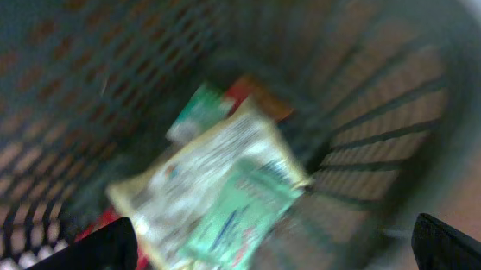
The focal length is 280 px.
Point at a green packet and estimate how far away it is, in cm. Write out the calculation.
Location: (255, 200)
Endpoints: (214, 263), (270, 176)
Apparent size = √((270 − 214)² + (263 − 176)²) = 103 px
True size ≈ 11.8 cm
Depth = focal length × true size ÷ apparent size = 280 × 11.8 ÷ 103 = 32.1 cm
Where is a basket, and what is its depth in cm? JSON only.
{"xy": [364, 47], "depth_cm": 25.0}
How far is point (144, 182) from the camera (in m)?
0.325
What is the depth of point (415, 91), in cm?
22.5
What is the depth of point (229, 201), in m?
0.330
